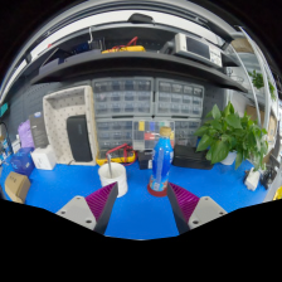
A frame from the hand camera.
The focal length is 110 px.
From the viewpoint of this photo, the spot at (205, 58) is 9.8 inches away.
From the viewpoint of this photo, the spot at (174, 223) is 9.1 inches away.
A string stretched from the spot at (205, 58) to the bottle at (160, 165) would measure 15.9 inches.
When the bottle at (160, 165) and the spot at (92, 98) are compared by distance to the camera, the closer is the bottle at (160, 165).
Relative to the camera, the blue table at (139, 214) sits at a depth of 10.4 inches.
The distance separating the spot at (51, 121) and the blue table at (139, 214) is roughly 21.3 inches.
